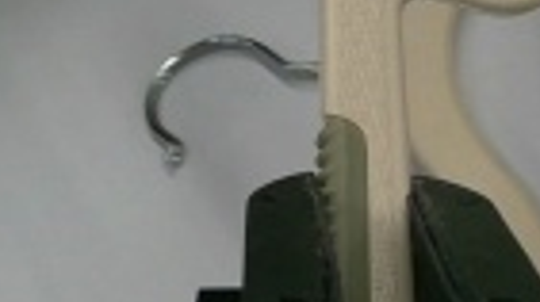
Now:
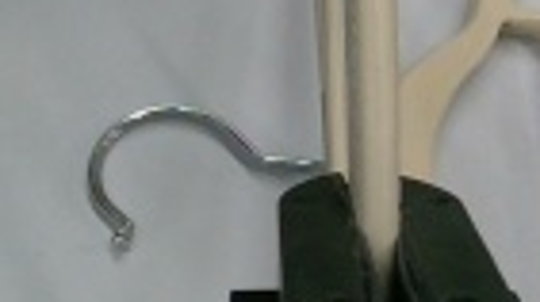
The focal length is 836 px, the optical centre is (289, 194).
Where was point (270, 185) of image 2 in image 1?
[300, 88]
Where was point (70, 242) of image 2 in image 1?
[133, 167]
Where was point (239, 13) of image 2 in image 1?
out of view
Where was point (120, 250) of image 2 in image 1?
[174, 166]
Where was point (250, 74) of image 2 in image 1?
out of view
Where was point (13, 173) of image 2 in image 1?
[88, 120]
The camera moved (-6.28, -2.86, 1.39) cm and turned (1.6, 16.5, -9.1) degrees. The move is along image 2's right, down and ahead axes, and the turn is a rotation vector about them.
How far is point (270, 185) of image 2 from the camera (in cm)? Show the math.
Match in image 1: (300, 88)
Lens distortion: small
Corrected for the turn = (300, 88) rotated by (-1.6, -16.5, 9.1) degrees = (70, 92)
Shift in x = 70 - 270 = -200 px
Pixels from centre = 70 - 289 = -219 px
Depth = (focal length * move right - pixels from centre * move ahead) / shift = (836 * (-6.28) - (-219) * 1.39) / (-200) = (-5250.08 - (-304.41)) / (-200) = -4945.67 / (-200) = 24.7 cm
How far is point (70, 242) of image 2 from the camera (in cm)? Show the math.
Match in image 1: (133, 167)
Lens distortion: small
Corrected for the turn = (133, 167) rotated by (-1.6, -16.5, 9.1) degrees = (-132, 142)
Shift in x = -132 - 70 = -202 px
Pixels from centre = -132 - 289 = -421 px
Depth = (focal length * move right - pixels from centre * move ahead) / shift = (836 * (-6.28) - (-421) * 1.39) / (-202) = (-5250.08 - (-585.19)) / (-202) = -4664.89 / (-202) = 23.1 cm
